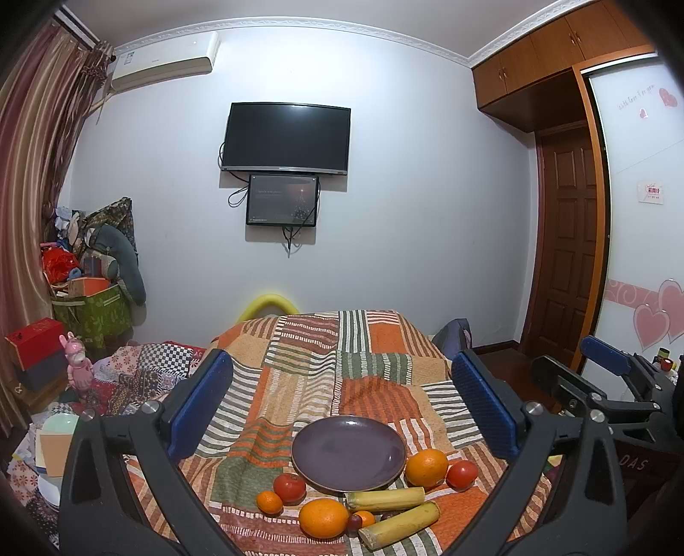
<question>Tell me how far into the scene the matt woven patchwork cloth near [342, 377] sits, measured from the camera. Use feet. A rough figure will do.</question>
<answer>2 ft</answer>
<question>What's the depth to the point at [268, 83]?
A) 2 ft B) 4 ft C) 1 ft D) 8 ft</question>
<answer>B</answer>
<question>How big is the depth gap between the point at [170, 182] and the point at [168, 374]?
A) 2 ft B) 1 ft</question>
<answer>A</answer>
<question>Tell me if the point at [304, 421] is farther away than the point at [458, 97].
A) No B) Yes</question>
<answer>A</answer>
